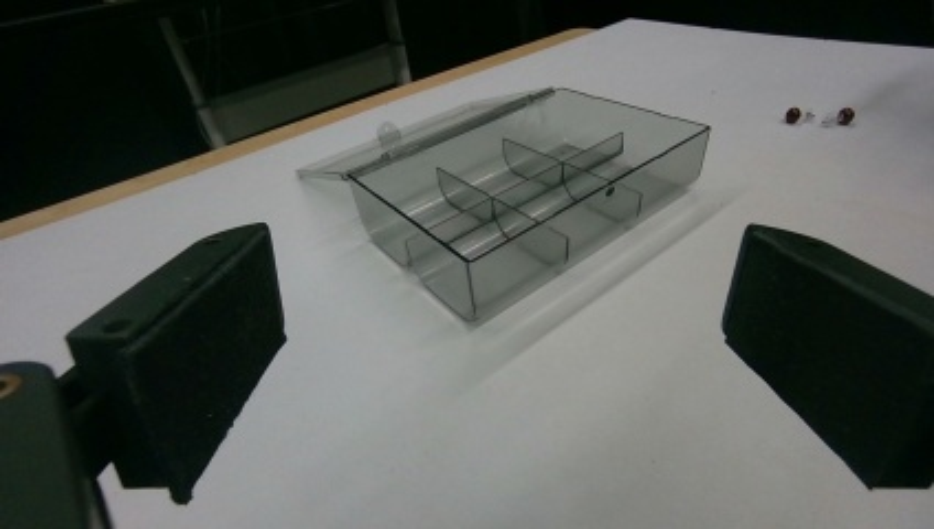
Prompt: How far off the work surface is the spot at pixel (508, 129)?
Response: It's 0.033 metres up.

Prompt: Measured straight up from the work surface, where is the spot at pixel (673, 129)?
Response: Its height is 0.041 metres.

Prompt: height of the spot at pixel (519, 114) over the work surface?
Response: It's 0.041 metres up.

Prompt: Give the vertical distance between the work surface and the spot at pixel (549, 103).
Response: Its height is 0.041 metres.

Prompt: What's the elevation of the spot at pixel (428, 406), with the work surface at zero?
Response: Its height is 0.000 metres.

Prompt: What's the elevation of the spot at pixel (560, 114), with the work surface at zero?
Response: It's 0.031 metres up.

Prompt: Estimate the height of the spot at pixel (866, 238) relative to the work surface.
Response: Its height is 0.000 metres.

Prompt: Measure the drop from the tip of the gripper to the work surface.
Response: I'd estimate 0.101 metres.

